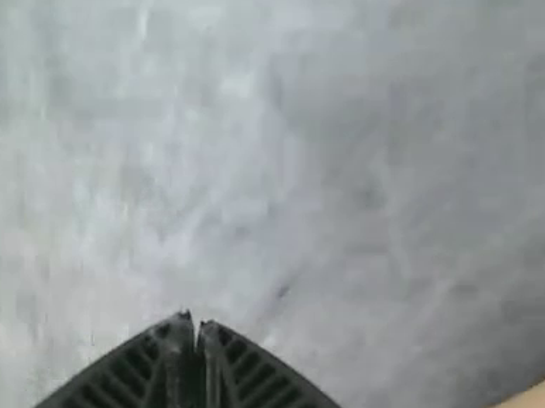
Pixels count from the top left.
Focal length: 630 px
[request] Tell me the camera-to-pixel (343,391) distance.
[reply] It's 20.1 centimeters away.
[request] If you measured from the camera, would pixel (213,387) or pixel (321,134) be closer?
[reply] Pixel (213,387), I think.
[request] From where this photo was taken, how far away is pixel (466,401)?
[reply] Its depth is about 20.6 centimeters.
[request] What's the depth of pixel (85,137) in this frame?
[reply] Around 18.2 centimeters.
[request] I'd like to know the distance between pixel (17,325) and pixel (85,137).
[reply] Roughly 6.0 centimeters.
